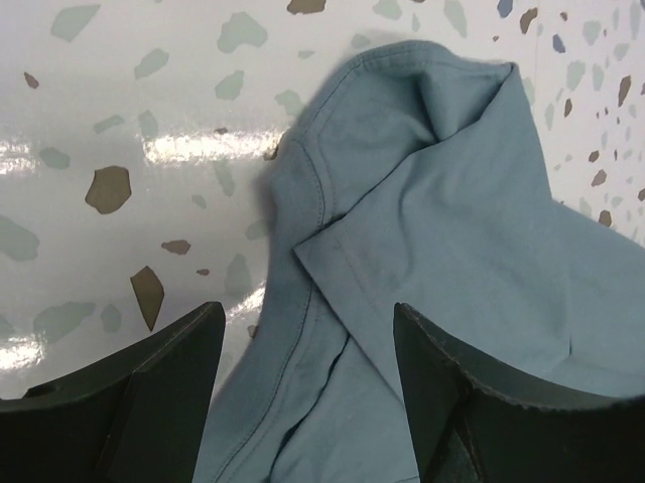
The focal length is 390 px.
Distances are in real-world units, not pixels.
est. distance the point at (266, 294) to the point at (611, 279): 318 millimeters
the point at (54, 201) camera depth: 139 millimeters
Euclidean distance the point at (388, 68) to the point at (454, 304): 145 millimeters
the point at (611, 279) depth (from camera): 341 millimeters
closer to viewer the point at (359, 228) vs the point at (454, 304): the point at (359, 228)
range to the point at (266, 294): 185 millimeters
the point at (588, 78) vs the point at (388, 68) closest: the point at (388, 68)
